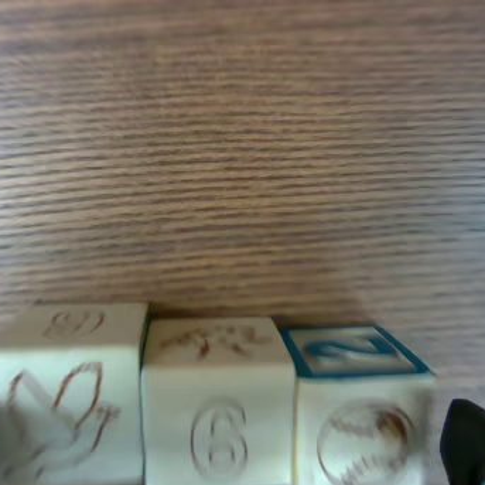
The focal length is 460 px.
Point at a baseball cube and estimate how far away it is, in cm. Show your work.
Location: (365, 382)
Endpoints: (295, 419), (428, 414)
Apparent size = √((428 − 295)² + (419 − 414)²) = 133 px
Physical size ≈ 2.8 cm
Distance = focal length × physical size / apparent size = 460 × 2.8 / 133 = 9.7 cm
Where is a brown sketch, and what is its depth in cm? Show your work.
Location: (61, 426)
Endpoints: (14, 427), (118, 415)
Apparent size = √((118 − 14)² + (427 − 415)²) = 105 px
Physical size ≈ 2.0 cm
Distance = focal length × physical size / apparent size = 460 × 2.0 / 105 = 8.8 cm
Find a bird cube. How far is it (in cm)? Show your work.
Location: (218, 374)
Endpoints: (143, 410), (291, 407)
Apparent size = √((291 − 143)² + (410 − 407)²) = 148 px
Physical size ≈ 2.9 cm
Distance = focal length × physical size / apparent size = 460 × 2.9 / 148 = 9.0 cm
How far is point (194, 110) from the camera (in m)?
0.11
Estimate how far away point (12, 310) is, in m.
0.12
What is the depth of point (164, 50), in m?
0.10
